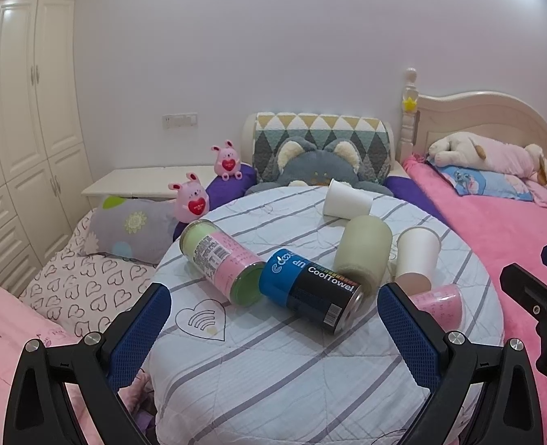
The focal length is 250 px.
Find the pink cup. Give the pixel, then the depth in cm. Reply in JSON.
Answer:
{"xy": [441, 305], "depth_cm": 21.5}

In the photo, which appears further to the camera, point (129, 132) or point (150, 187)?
point (129, 132)

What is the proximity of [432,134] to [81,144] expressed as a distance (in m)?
2.398

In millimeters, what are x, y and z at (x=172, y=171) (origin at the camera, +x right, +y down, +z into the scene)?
(-627, -314, 1439)

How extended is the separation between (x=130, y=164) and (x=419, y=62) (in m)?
1.914

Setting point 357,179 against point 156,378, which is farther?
point 357,179

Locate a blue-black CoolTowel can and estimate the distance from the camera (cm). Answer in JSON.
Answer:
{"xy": [310, 291], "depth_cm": 25.9}

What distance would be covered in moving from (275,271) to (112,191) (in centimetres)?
134.2

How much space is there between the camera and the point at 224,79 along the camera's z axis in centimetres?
116.6

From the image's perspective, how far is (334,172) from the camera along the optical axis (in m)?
1.006

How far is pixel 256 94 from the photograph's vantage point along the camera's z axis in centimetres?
119.8

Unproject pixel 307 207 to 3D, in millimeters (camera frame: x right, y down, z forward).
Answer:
(69, -31, 517)

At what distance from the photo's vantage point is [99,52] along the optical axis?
3.549ft

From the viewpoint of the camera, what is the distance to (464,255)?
355 millimetres

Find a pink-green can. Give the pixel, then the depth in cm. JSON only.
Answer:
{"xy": [221, 261], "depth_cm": 29.2}

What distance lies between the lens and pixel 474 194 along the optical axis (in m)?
0.855

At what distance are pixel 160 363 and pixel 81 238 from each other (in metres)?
1.267

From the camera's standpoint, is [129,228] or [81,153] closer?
[129,228]

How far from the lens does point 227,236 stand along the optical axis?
33.2 centimetres

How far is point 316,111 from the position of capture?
120.8 cm
